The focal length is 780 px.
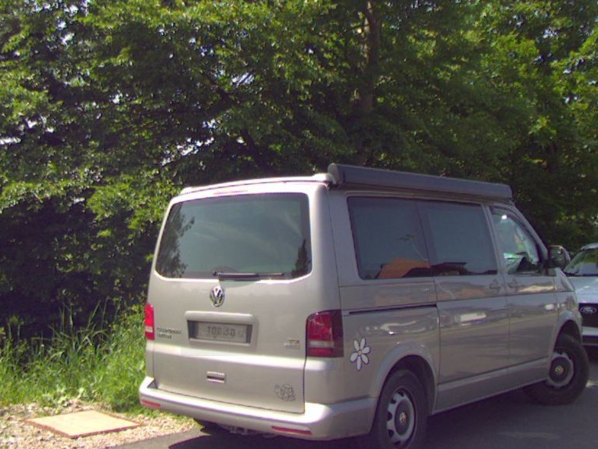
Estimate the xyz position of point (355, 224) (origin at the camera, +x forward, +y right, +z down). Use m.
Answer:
(5.19, 0.34, 0.00)

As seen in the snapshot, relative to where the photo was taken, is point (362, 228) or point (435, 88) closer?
point (362, 228)

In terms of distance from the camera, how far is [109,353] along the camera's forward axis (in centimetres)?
759

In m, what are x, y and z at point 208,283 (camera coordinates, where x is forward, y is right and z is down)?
(5.44, -0.64, 0.40)

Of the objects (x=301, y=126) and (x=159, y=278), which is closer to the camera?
(x=159, y=278)

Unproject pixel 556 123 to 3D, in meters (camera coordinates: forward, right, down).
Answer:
(16.51, 4.93, -1.89)

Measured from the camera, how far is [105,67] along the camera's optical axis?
34.4 ft

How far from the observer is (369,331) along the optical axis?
201 inches

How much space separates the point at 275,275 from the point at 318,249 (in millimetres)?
333

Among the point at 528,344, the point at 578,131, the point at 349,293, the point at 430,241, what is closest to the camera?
the point at 349,293

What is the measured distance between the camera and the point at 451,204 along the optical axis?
6469 mm

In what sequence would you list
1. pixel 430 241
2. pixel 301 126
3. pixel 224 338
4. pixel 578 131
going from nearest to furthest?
pixel 224 338
pixel 430 241
pixel 301 126
pixel 578 131

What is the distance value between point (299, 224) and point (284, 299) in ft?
1.58

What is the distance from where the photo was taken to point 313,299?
4.98 meters

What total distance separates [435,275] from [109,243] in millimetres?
5553

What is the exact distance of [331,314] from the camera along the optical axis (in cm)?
495

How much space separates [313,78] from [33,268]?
525 centimetres

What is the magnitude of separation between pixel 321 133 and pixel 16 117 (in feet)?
14.5

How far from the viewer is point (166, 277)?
5.74 m

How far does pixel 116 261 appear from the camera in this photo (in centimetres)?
987

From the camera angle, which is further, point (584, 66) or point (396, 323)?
point (584, 66)

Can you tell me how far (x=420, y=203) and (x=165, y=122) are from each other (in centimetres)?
622

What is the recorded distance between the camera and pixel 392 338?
17.3ft
